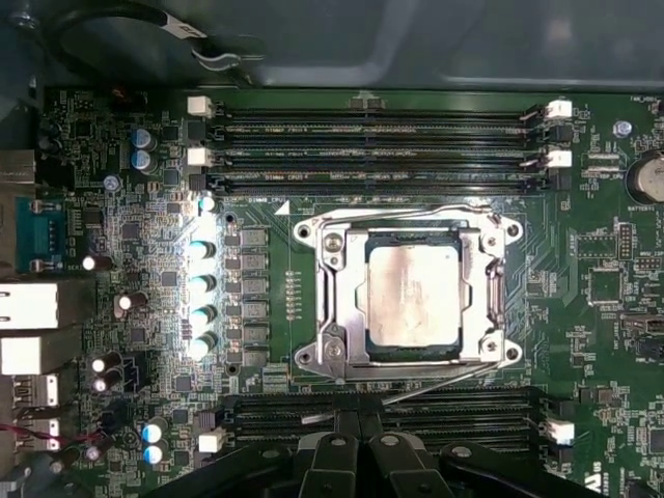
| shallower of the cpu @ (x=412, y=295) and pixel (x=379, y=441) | Pixel (x=379, y=441). |
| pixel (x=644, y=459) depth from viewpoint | 7.7 in. |
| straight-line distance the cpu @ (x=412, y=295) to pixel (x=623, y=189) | 4.5 in. |
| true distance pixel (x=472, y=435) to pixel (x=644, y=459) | 3.5 in. |
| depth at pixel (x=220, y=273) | 7.2 in. |
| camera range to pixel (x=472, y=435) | 7.3 in. |
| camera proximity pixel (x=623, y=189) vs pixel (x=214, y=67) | Pixel (x=214, y=67). |
